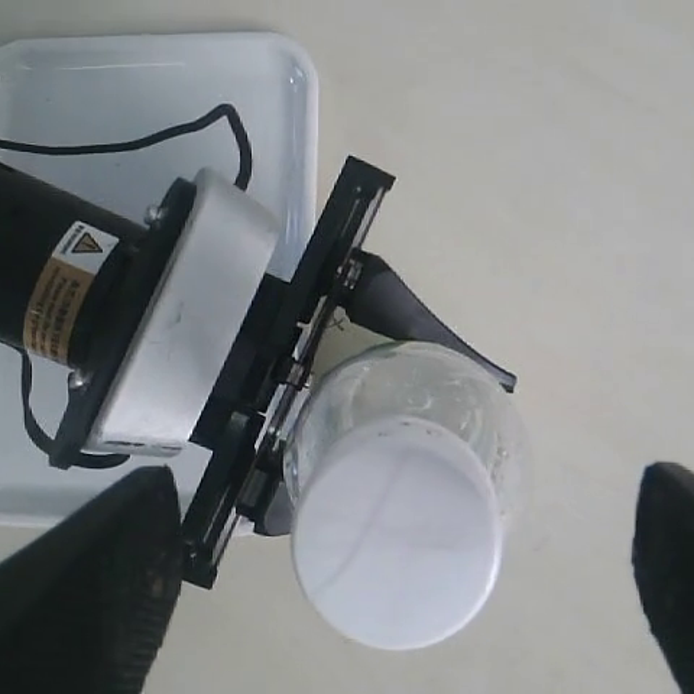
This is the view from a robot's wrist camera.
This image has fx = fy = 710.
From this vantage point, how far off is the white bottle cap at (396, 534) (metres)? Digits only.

0.129

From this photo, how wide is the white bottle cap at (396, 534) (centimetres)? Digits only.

3.8

